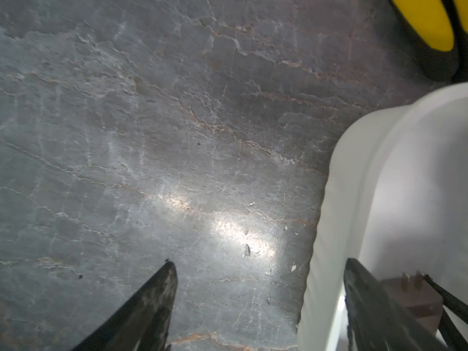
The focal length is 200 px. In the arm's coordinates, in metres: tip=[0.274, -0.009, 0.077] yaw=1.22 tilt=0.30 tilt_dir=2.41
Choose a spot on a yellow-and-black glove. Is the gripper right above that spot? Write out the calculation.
Yellow-and-black glove: at (466, 29)
Going straight down, the gripper lands at: (247, 217)
Offset right in the picture ≈ 0.135 m
Offset up in the picture ≈ 0.122 m
Picture right, in the arm's axes = (cos(yaw), sin(yaw)) = (cos(1.22), sin(1.22)) = (0.344, 0.939)
Picture up, in the arm's axes = (-sin(yaw), cos(yaw)) = (-0.939, 0.344)
Move = offset right × picture right + offset up × picture up = 0.135 × (0.344, 0.939) + 0.122 × (-0.939, 0.344) = (-0.068, 0.169) m
Goal = tip + move = (0.274, -0.009) + (-0.068, 0.169) = (0.206, 0.160) m
Distance to move = √((-0.068)² + 0.169²) = 0.182 m
Lined up (within 0.02 m)? 0.182 ≥ 0.02, so no
